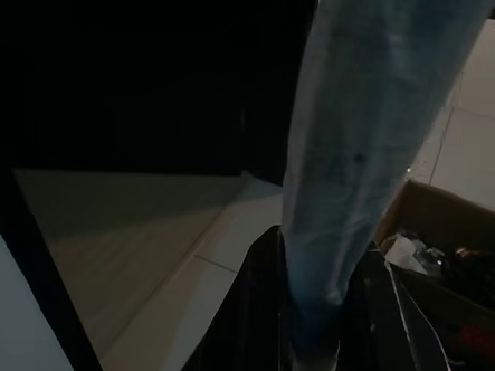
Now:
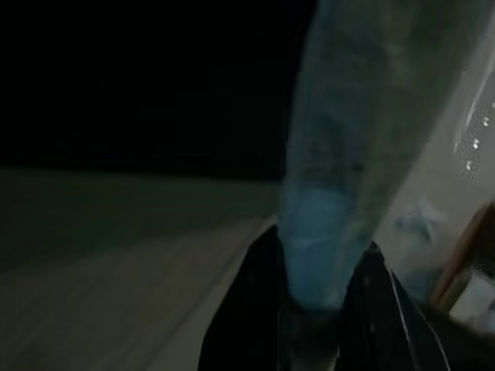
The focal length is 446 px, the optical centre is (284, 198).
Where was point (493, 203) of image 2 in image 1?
[411, 179]
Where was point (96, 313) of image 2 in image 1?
[79, 278]
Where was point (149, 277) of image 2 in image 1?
[126, 248]
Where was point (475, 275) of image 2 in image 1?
[399, 238]
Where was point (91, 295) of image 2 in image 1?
[73, 264]
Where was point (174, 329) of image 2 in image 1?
[152, 288]
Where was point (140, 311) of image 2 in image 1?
[120, 275]
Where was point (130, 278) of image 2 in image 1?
[108, 249]
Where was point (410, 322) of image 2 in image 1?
on the gripper
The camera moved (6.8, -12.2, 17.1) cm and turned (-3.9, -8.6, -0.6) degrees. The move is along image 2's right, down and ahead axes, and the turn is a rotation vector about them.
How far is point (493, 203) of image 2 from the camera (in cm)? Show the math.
Match in image 1: (411, 179)
Lens distortion: small
With the camera's turn undone = (411, 179) rotated by (3.9, 8.6, 0.6) degrees = (489, 148)
Shift in y = 148 - 203 = -55 px
Pixels from centre = 148 - 198 = -50 px
Depth = (focal length * move down - pixels from centre * move ahead) / shift = (446 * (-12.2) - (-50) * 17.1) / (-55) = (-5441.2 - (-855)) / (-55) = -4586.2 / (-55) = 83.4 cm
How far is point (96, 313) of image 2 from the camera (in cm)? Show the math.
Match in image 1: (79, 278)
Lens distortion: small
With the camera's turn undone = (79, 278) rotated by (3.9, 8.6, 0.6) degrees = (156, 242)
Shift in y = 242 - 313 = -71 px
Pixels from centre = 242 - 198 = 44 px
Depth = (focal length * move down - pixels from centre * move ahead) / shift = (446 * (-12.2) - 44 * 17.1) / (-71) = (-5441.2 - 752.4) / (-71) = -6193.6 / (-71) = 87.2 cm
